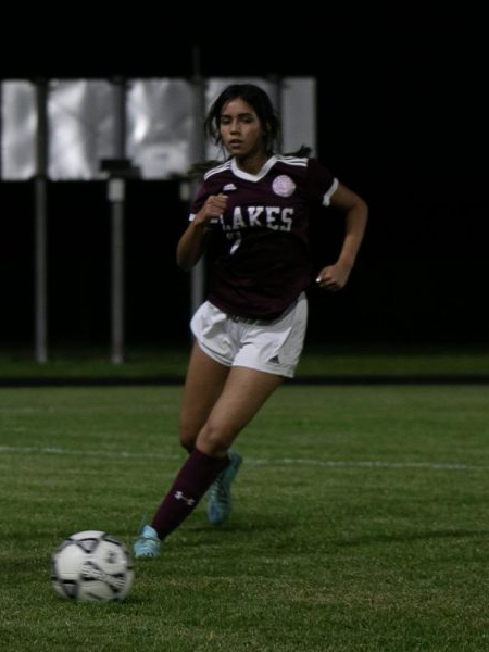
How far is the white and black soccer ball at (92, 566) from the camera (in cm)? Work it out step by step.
Edge pixels: (50, 566), (133, 566)
True size: about 30.7 cm
Size in the image = 133 - 50 = 83 px
Focal length: about 3530 px
Depth = focal length * true size / size in the image = 3530 * 30.7 / 83 = 1305.7 cm
